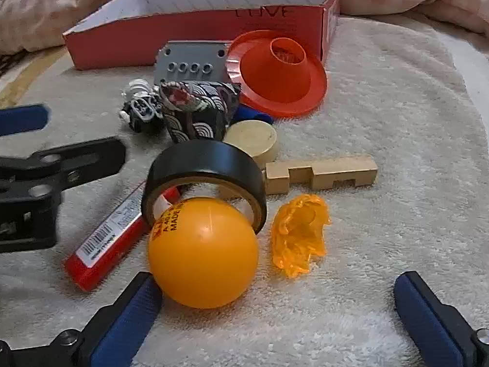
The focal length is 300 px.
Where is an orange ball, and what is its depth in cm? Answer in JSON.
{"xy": [203, 246], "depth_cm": 8.4}
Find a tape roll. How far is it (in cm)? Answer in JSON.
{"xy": [219, 163], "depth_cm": 10.1}
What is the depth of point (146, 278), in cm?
10.0
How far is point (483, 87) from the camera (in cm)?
20.3
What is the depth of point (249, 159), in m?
0.11
